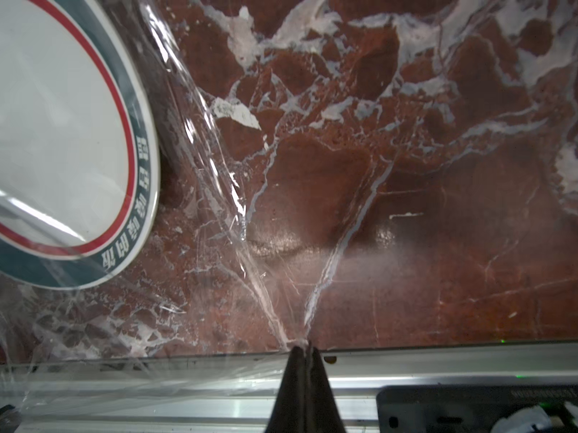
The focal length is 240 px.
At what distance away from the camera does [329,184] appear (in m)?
0.135

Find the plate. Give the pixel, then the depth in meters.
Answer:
(39, 131), 0.156 meters

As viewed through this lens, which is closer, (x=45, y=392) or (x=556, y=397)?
(x=556, y=397)

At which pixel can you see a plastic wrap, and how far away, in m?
(226, 180), 0.146 m

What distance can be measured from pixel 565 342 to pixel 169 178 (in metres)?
0.254

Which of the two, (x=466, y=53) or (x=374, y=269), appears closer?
(x=466, y=53)

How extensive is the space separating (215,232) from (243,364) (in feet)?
0.332

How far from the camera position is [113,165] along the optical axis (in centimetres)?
15.3

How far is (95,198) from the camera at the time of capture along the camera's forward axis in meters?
0.163

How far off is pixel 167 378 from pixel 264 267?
138 mm

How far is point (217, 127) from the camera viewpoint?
138mm

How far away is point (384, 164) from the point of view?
4.96 inches

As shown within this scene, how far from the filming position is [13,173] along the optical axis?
0.552 ft

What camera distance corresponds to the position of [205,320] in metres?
0.181

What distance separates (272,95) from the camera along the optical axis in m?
0.127

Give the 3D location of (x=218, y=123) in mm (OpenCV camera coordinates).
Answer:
(-39, -48, 137)

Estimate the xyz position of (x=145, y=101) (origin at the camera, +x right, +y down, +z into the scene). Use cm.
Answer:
(-6.9, -5.2, 12.2)

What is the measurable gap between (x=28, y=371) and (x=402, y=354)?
33.2 cm

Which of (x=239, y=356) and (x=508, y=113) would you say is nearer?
(x=508, y=113)
